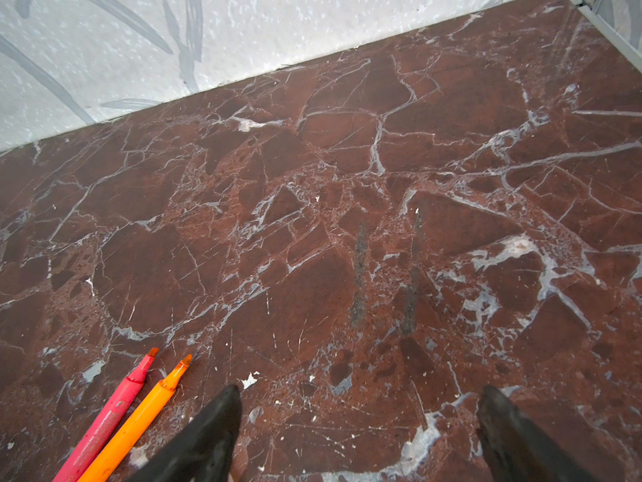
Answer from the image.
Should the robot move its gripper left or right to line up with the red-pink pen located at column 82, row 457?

left

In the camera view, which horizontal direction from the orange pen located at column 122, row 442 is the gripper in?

right

